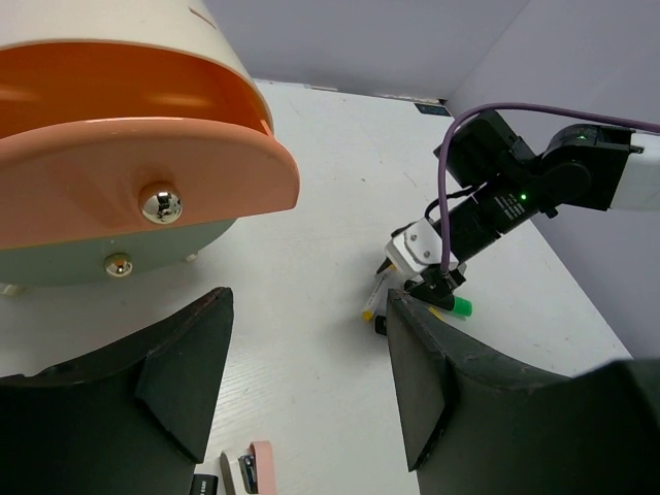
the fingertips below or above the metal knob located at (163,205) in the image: Below.
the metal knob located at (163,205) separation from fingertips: 10.7 cm.
